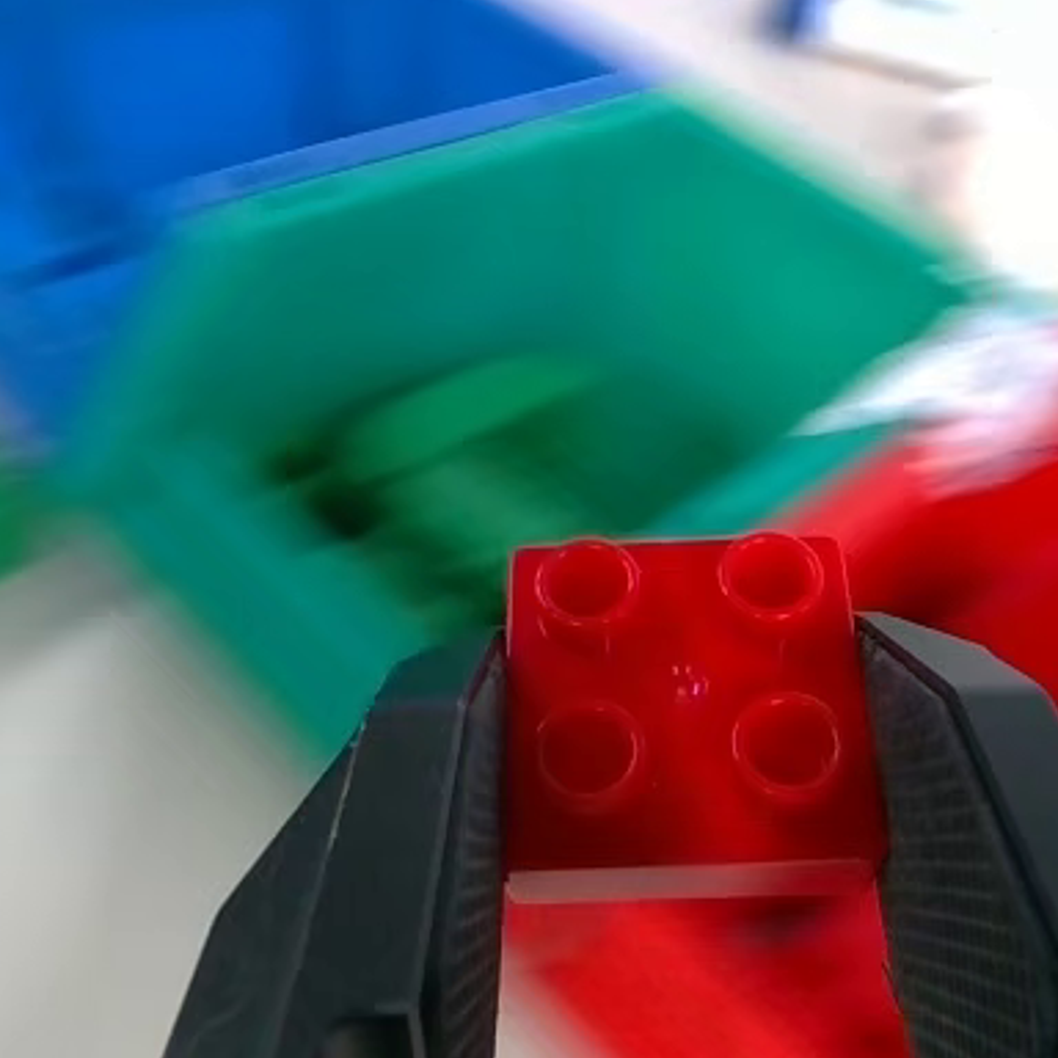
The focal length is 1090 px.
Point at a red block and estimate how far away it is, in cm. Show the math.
Pixel: (684, 690)
Opposite edges: (680, 545), (696, 894)
Size in pixels = sqrt((696 - 680)^2 + (894 - 545)^2) = 349 px
Real size ≈ 3.0 cm
Distance = focal length * real size / size in pixels = 1090 * 3.0 / 349 = 9.4 cm
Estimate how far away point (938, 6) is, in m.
0.536
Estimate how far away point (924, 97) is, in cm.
51.8
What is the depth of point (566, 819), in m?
0.087
